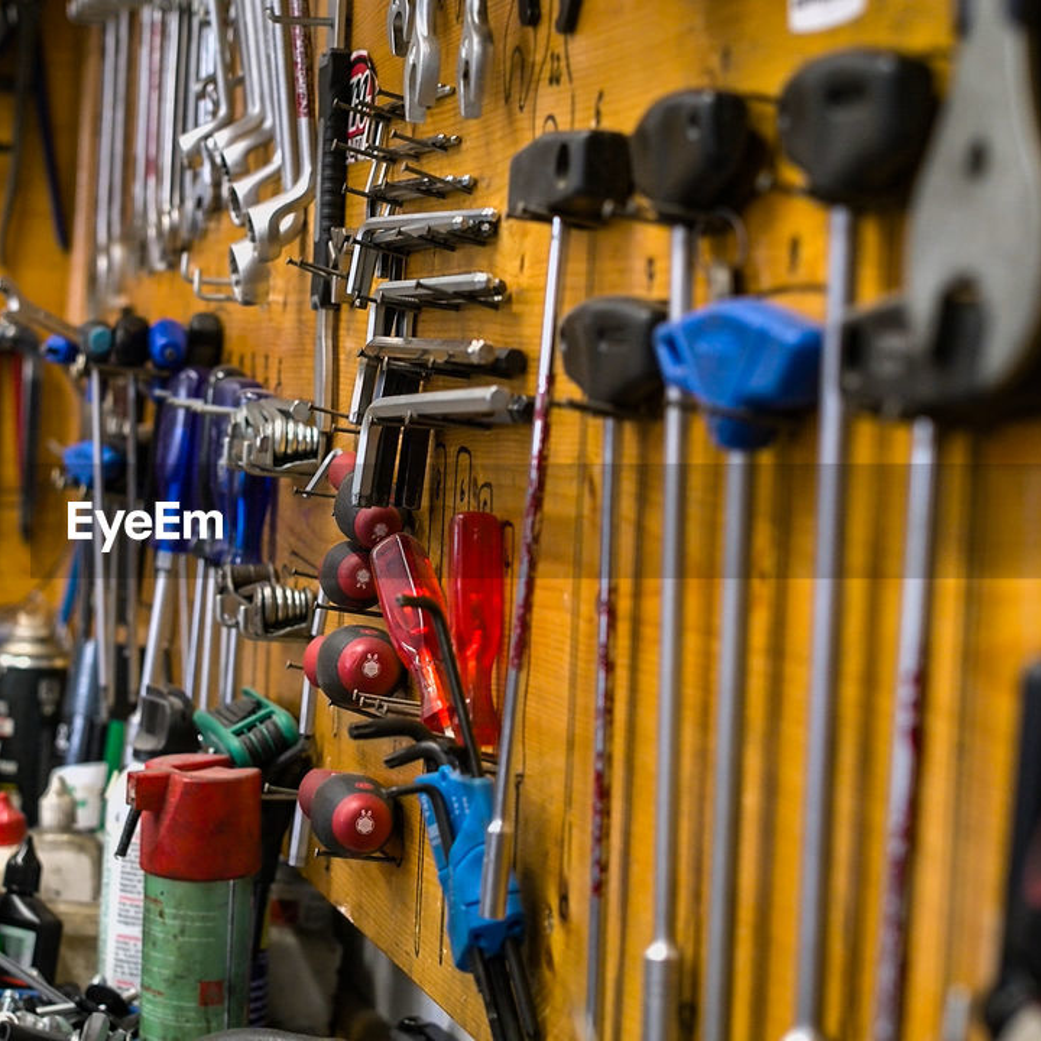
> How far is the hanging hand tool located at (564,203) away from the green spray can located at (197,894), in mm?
Roughly 464 mm.
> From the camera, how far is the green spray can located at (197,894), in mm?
It's roughly 1416 mm from the lens.
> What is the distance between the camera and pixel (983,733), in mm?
Roughly 976 mm from the viewpoint.
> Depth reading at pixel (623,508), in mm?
Its depth is about 1151 mm.
